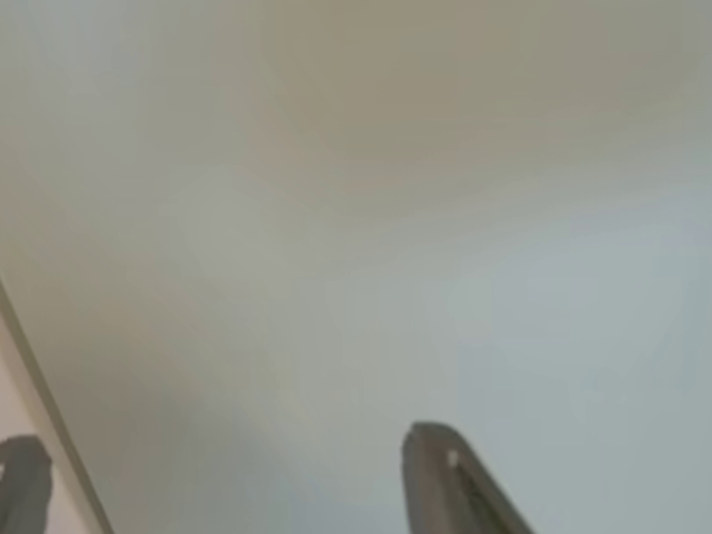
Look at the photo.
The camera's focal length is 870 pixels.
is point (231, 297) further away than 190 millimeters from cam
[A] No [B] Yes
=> B
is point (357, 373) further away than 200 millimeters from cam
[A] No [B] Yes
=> B
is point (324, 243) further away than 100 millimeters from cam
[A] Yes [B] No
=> A
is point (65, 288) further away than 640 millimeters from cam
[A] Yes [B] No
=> B
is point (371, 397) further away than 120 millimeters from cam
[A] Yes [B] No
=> A
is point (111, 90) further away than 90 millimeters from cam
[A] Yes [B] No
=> A
